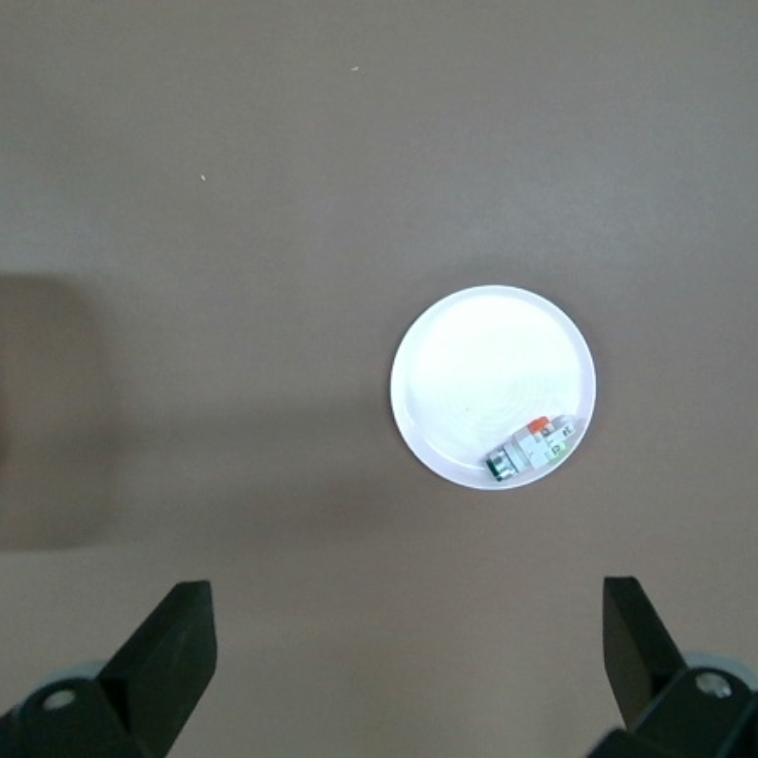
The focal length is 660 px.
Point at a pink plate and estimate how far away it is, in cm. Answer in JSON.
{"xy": [466, 367], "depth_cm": 60.9}
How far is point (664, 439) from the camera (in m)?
0.619
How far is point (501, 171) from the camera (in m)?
0.599
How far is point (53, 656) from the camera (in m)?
0.624
